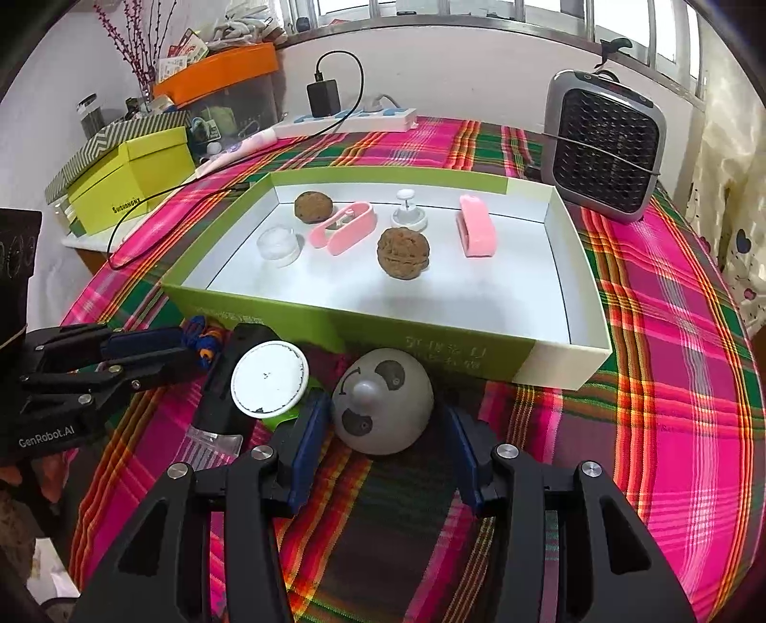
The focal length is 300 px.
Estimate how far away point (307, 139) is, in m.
0.39
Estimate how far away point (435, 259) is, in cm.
18.2
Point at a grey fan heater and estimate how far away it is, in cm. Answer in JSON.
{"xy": [605, 157], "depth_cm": 16.7}
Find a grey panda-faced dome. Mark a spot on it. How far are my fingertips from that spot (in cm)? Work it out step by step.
Where the fingertips would meet: at (383, 402), depth ≈ 12.9 cm
Grey panda-faced dome: at (383, 406), depth ≈ 10.7 cm
Forward = object depth − fingertip depth = 10.7 − 12.9 = -2.2 cm
Right of the fingertips ≈ 0.0 cm
Down from the fingertips ≈ -0.5 cm
Distance = √(forward² + right² + down²) = √((-2.2)² + 0.0² + (-0.5)²) = 2.3 cm
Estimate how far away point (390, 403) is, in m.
0.11
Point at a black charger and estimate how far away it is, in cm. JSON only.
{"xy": [324, 99], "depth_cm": 37.8}
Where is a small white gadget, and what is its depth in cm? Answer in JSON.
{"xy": [409, 211], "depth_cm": 18.6}
